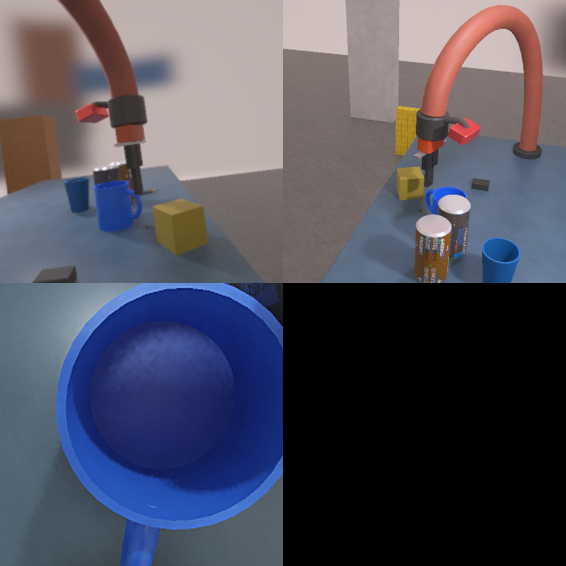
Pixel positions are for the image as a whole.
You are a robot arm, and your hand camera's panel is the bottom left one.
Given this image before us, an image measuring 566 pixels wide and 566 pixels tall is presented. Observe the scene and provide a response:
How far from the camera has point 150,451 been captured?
22.9cm

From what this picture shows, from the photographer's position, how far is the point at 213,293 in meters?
0.142

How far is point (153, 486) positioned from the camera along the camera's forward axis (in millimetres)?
191

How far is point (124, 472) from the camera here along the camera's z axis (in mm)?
197

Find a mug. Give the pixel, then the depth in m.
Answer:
[179,408], 0.227 m

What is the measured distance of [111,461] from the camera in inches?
7.93

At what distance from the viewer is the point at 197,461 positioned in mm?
226
